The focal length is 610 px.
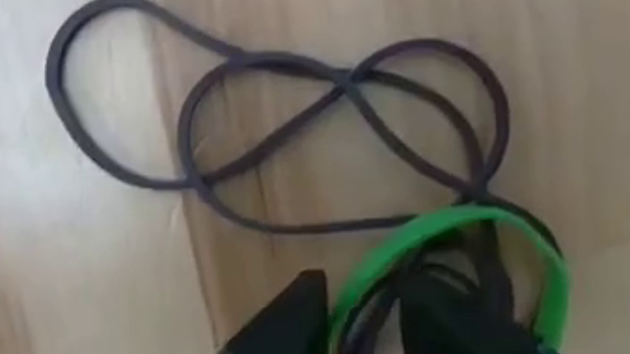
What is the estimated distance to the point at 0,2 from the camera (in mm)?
109

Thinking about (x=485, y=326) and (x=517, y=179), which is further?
(x=517, y=179)

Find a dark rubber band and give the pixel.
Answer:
(286, 112)

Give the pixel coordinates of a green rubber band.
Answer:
(451,235)

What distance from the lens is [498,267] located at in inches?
4.85

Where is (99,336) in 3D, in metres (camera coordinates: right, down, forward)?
(-0.041, 0.031, 0.114)

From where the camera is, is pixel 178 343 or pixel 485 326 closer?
pixel 485 326

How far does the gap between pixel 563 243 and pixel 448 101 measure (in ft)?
0.129

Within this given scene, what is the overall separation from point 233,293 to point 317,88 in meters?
0.043

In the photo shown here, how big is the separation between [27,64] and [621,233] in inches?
4.90

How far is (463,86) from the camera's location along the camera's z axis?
123 mm

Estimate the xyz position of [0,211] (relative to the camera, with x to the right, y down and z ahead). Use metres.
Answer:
(-0.058, 0.006, 0.110)

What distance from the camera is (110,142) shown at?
113 millimetres

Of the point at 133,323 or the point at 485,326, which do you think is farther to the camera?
the point at 133,323

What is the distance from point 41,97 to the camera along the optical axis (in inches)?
4.35

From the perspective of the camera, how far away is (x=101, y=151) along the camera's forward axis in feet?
0.368

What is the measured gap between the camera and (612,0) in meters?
0.127

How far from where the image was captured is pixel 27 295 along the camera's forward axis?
0.367 ft

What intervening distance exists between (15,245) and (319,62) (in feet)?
0.219
